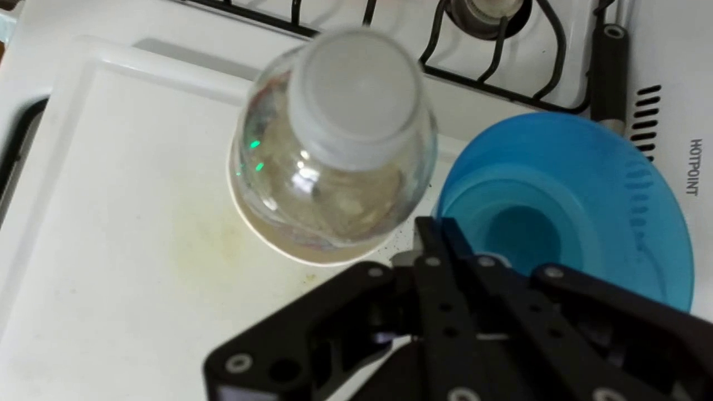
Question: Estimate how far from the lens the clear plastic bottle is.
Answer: It's about 86 mm away.

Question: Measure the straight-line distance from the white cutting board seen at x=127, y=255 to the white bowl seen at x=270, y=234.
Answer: I'd say 148 mm.

